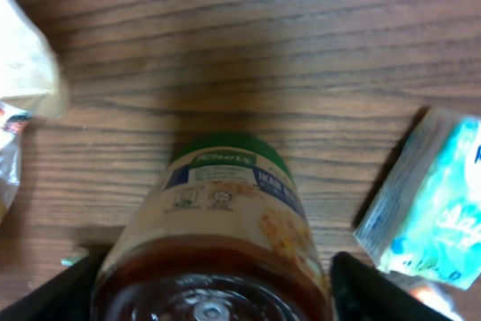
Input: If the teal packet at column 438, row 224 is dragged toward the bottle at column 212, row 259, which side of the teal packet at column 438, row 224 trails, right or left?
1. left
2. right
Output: 2. right
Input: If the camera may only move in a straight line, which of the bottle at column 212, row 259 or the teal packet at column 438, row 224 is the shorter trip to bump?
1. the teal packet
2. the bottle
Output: 2. the bottle
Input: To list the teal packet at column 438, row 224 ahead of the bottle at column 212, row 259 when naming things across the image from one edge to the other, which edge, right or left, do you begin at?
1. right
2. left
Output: 1. right
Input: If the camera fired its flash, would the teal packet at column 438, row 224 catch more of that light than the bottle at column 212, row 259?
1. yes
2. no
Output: 2. no
